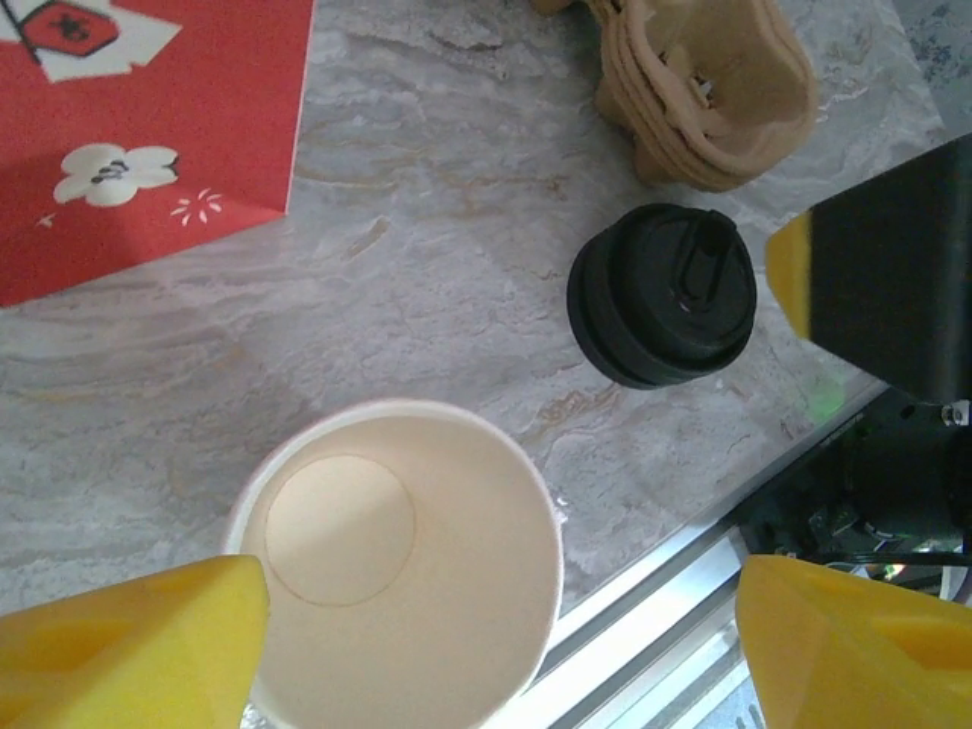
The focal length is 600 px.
**Question:** Which way across the photo must the takeout coffee cup at [400, 524] be dragged so that it reaches the black lid at [662, 284]? Answer right or left.
**Answer:** right

**Question:** with the takeout coffee cup at [400, 524] as reference, is the black lid at [662, 284] up or down in the image
**Answer:** up

